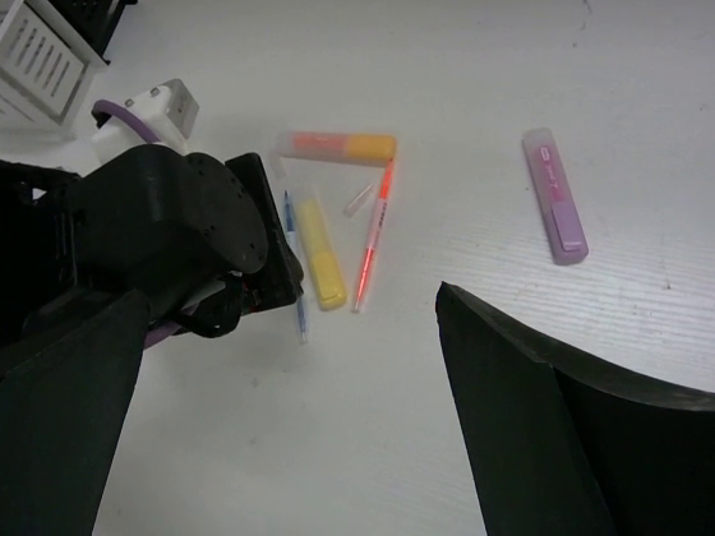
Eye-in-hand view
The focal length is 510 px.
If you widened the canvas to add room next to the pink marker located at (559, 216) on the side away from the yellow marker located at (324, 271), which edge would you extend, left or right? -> right
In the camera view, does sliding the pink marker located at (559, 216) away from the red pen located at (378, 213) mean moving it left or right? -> right
